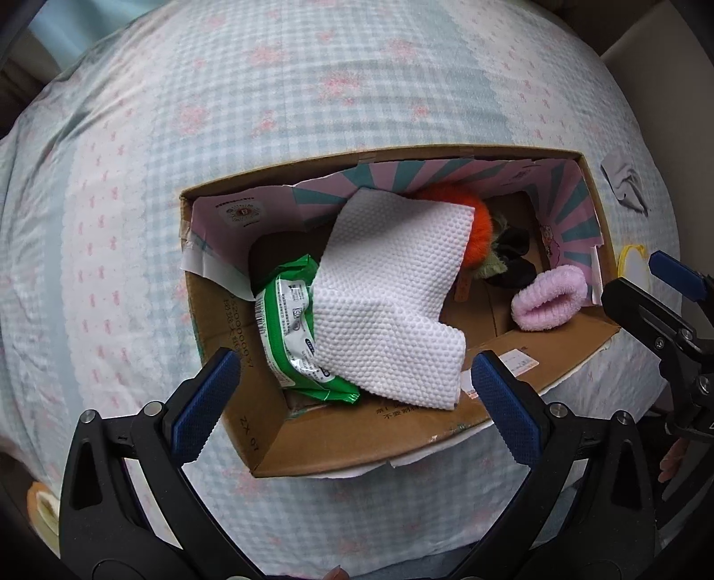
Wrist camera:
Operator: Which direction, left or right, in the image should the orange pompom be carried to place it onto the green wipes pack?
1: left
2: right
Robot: 1
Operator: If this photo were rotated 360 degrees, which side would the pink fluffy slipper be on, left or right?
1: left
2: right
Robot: 2
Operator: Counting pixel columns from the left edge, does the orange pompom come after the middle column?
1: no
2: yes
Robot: 2
